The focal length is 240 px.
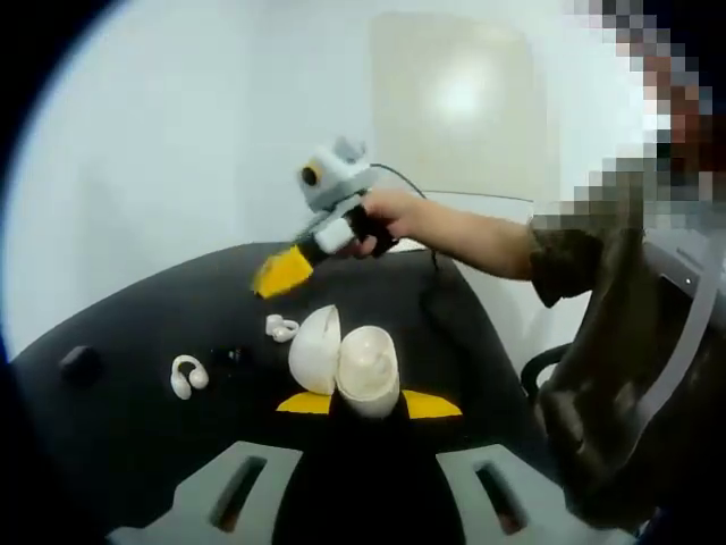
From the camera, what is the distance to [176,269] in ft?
1.400

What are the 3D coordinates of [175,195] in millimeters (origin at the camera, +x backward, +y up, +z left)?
(-439, 220, 510)

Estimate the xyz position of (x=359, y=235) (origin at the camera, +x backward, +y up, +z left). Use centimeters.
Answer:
(-25.5, 4.8, 1.3)

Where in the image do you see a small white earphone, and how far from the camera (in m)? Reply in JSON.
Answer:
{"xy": [280, 328], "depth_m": 0.181}

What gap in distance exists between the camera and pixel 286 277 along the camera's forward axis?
18.5 cm

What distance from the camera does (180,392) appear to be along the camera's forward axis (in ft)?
0.329

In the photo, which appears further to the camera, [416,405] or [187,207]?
[187,207]

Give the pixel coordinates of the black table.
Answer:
(137, 341)

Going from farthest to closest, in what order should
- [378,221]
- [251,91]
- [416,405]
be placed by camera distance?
1. [251,91]
2. [378,221]
3. [416,405]

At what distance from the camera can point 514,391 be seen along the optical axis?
0.116 m

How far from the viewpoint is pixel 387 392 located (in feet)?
0.282

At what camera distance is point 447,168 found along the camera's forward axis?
1.922 ft

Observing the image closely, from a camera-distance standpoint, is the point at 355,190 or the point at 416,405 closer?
the point at 416,405

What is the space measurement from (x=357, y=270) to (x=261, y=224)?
521mm

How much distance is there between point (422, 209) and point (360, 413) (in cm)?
24.1

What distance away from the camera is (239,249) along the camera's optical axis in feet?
2.083

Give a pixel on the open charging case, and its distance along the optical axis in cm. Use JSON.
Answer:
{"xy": [347, 363], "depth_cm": 9.3}

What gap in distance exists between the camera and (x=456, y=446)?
62 millimetres

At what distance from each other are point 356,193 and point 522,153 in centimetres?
60.9

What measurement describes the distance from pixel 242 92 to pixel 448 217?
0.820 metres
